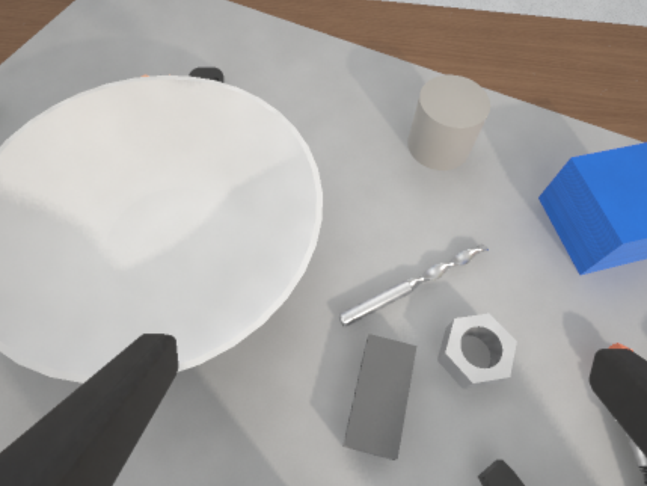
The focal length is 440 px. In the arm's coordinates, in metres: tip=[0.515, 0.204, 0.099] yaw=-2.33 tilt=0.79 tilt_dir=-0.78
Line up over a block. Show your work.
Block: at (380, 397)
Spot straight below the gripper: (346, 422)
Offset right in the image ~ 0.015 m
Offset up in the image ~ 0.010 m
Image right, in the arm's axes = (cos(yaw), sin(yaw)) = (cos(-2.33), sin(-2.33)) = (-0.688, -0.725)
Image up, in the arm's axes = (-sin(yaw), cos(yaw)) = (0.725, -0.688)
Move = offset right * image right + offset up * image up = 0.015 * (-0.688, -0.725) + 0.010 * (0.725, -0.688) = (-0.003, -0.018) m
New position = tip + move = (0.515, 0.204) + (-0.003, -0.018) = (0.512, 0.186) m
Length of the move = sqrt((-0.003)**2 + (-0.018)**2) = 0.018 m
Already lined up (within 0.02 m)? 0.018 < 0.02, so yes
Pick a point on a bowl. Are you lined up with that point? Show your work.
Bowl: at (136, 225)
Spot straight below the gripper: (346, 422)
Offset right in the image ~ -0.123 m
Offset up in the image ~ 0.100 m
Image right, in the arm's axes = (cos(yaw), sin(yaw)) = (cos(-2.33), sin(-2.33)) = (-0.688, -0.725)
Image up, in the arm's axes = (-sin(yaw), cos(yaw)) = (0.725, -0.688)
Move = offset right * image right + offset up * image up = -0.123 * (-0.688, -0.725) + 0.100 * (0.725, -0.688) = (0.157, 0.020) m
New position = tip + move = (0.515, 0.204) + (0.157, 0.020) = (0.672, 0.224) m
Length of the move = sqrt(0.157**2 + 0.020**2) = 0.158 m
Lined up (within 0.02 m)? 0.158 >= 0.02, so no
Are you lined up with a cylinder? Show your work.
Cylinder: at (447, 121)
Spot straight below the gripper: (346, 422)
Offset right in the image ~ 0.052 m
Offset up in the image ~ 0.158 m
Image right, in the arm's axes = (cos(yaw), sin(yaw)) = (cos(-2.33), sin(-2.33)) = (-0.688, -0.725)
Image up, in the arm's axes = (-sin(yaw), cos(yaw)) = (0.725, -0.688)
Move = offset right * image right + offset up * image up = 0.052 * (-0.688, -0.725) + 0.158 * (0.725, -0.688) = (0.079, -0.146) m
New position = tip + move = (0.515, 0.204) + (0.079, -0.146) = (0.594, 0.058) m
Length of the move = sqrt(0.079**2 + (-0.146)**2) = 0.166 m
Lined up (within 0.02 m)? 0.166 >= 0.02, so no
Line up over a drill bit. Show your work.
Drill bit: at (406, 287)
Spot straight below the gripper: (346, 422)
Offset right in the image ~ 0.031 m
Offset up in the image ~ 0.068 m
Image right, in the arm's axes = (cos(yaw), sin(yaw)) = (cos(-2.33), sin(-2.33)) = (-0.688, -0.725)
Image up, in the arm's axes = (-sin(yaw), cos(yaw)) = (0.725, -0.688)
Move = offset right * image right + offset up * image up = 0.031 * (-0.688, -0.725) + 0.068 * (0.725, -0.688) = (0.028, -0.069) m
New position = tip + move = (0.515, 0.204) + (0.028, -0.069) = (0.543, 0.135) m
Length of the move = sqrt(0.028**2 + (-0.069)**2) = 0.074 m
Already lined up (within 0.02 m)? 0.074 >= 0.02, so no
